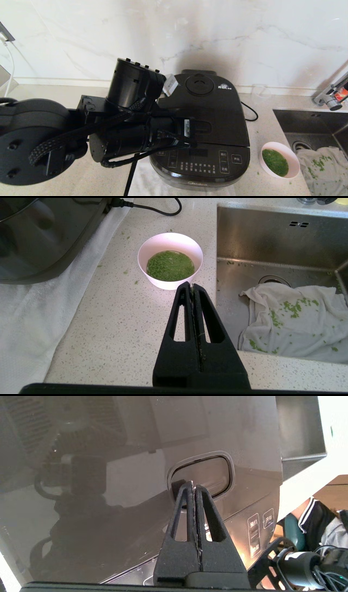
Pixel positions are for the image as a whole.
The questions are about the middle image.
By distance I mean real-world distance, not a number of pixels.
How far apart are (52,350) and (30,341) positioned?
4.5 centimetres

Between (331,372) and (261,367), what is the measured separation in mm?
101

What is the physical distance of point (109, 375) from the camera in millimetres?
243

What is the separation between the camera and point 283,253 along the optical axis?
53.7 centimetres

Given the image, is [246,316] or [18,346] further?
[246,316]

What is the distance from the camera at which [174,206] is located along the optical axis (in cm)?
43.6

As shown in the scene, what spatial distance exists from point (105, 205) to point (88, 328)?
0.796ft

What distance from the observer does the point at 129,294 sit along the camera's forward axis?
0.31 m

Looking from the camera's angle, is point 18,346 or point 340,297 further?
point 340,297

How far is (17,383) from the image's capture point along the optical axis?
0.24 meters

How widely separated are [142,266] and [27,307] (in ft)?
0.68

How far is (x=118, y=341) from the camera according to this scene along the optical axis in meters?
0.27

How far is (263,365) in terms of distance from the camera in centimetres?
25.5

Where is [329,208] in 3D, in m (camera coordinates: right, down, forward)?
(0.392, -0.219, 0.437)

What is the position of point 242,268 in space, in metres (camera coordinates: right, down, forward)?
(0.219, -0.088, 0.564)

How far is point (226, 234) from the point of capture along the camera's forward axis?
0.51 m

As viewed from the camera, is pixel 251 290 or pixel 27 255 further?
pixel 251 290
